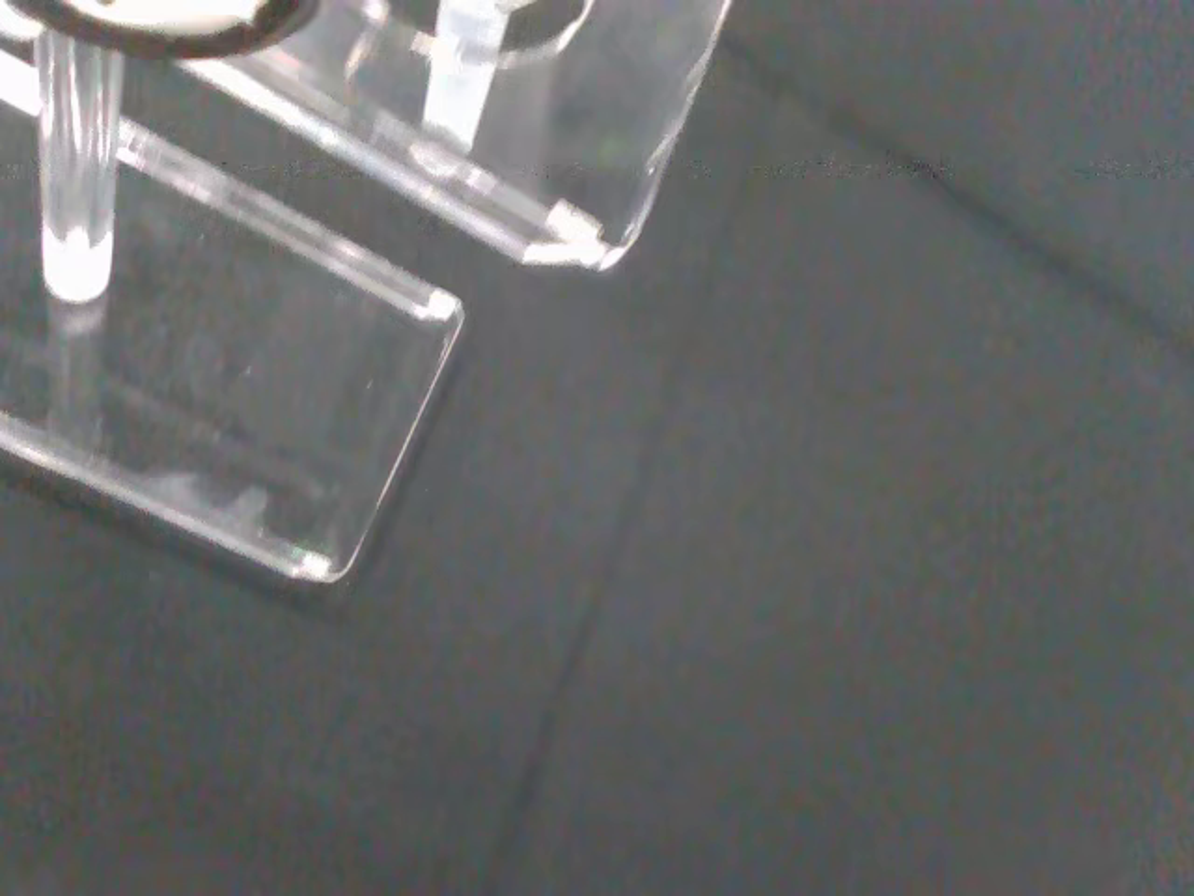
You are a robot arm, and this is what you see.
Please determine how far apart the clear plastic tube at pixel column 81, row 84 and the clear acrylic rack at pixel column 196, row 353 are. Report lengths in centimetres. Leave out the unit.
10.7
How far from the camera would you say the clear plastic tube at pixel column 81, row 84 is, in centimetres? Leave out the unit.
22.7
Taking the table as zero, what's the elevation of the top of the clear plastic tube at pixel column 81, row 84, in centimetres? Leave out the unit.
11.2
